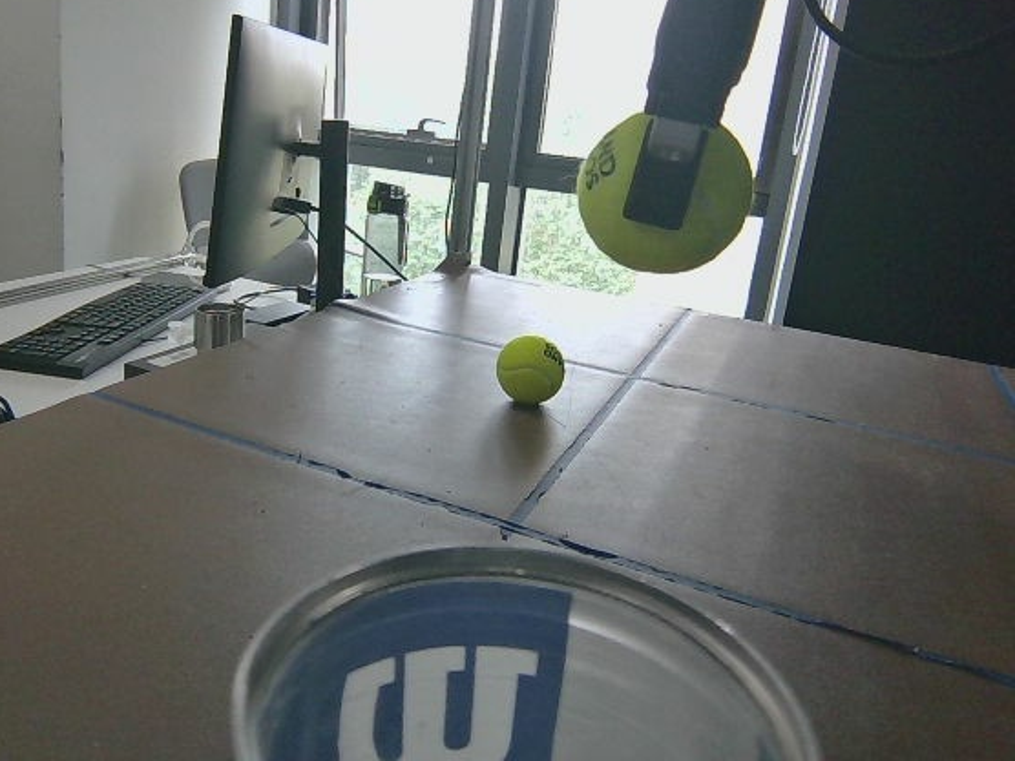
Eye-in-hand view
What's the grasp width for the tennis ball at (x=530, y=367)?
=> 2.5 inches
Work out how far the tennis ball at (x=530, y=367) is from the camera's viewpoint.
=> 31.6 inches
